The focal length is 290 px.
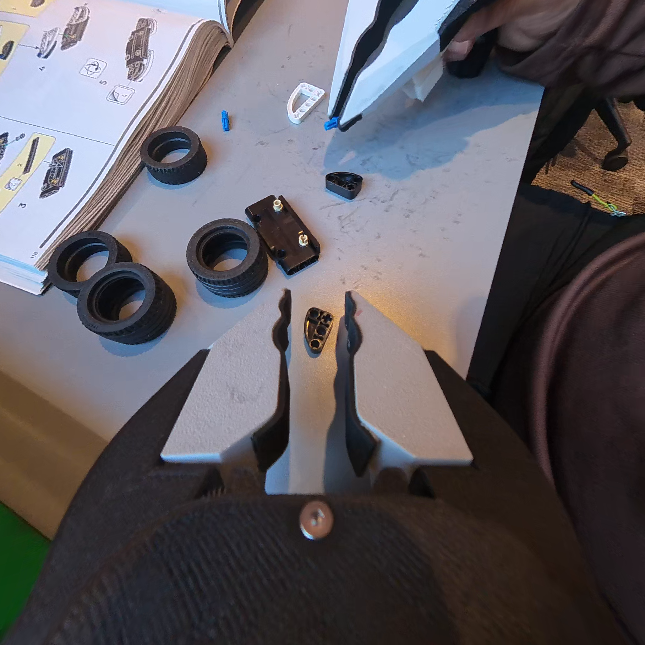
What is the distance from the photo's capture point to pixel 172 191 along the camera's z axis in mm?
203

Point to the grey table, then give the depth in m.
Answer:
(421, 237), 0.186 m

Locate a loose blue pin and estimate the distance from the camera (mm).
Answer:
(225, 120), 220 mm

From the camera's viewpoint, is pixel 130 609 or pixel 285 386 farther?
pixel 285 386

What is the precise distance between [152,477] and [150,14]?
1.129 ft

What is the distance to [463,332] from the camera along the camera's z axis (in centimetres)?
16.4

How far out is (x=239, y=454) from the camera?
0.213 feet

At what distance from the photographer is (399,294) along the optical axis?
0.567ft

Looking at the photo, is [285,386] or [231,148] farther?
[231,148]

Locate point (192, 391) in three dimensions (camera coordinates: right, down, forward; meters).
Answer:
(-0.036, 0.019, 0.079)

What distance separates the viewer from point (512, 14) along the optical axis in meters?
0.175

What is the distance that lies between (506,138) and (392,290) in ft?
0.512

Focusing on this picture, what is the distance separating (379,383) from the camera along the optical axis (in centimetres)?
8.2

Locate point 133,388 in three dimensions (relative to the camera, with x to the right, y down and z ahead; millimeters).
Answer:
(-104, 37, 157)

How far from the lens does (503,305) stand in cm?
25.3

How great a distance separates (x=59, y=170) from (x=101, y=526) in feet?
0.802

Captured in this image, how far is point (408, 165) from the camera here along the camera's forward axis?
207 millimetres

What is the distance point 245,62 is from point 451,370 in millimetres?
314

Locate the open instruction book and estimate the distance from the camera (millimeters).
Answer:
(71, 108), 206 millimeters

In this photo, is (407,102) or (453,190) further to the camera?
(407,102)
